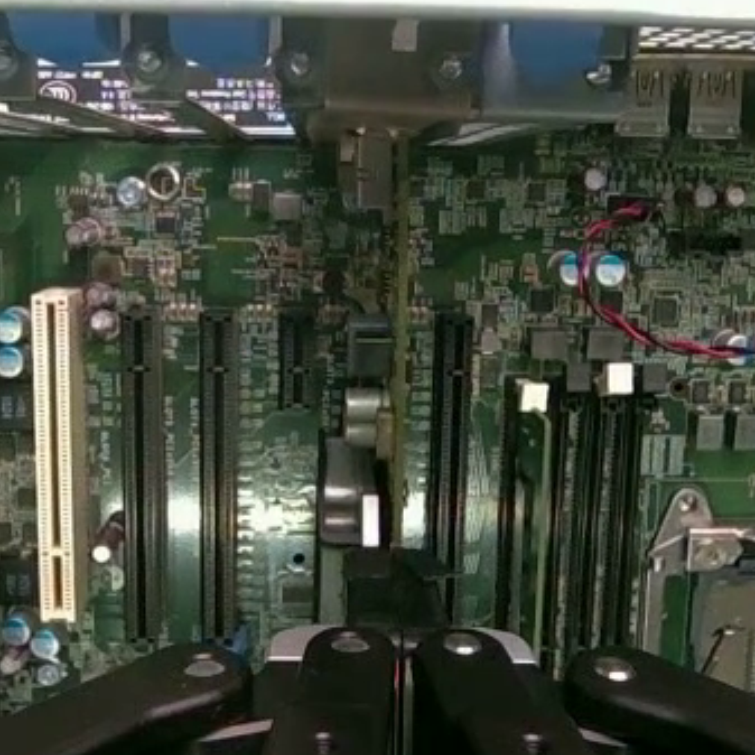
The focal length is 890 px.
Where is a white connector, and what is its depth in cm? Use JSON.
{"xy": [59, 370], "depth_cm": 22.1}
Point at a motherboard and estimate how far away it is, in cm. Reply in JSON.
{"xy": [222, 285], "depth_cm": 23.2}
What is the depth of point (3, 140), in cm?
22.6
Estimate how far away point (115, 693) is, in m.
0.093
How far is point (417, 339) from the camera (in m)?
0.234
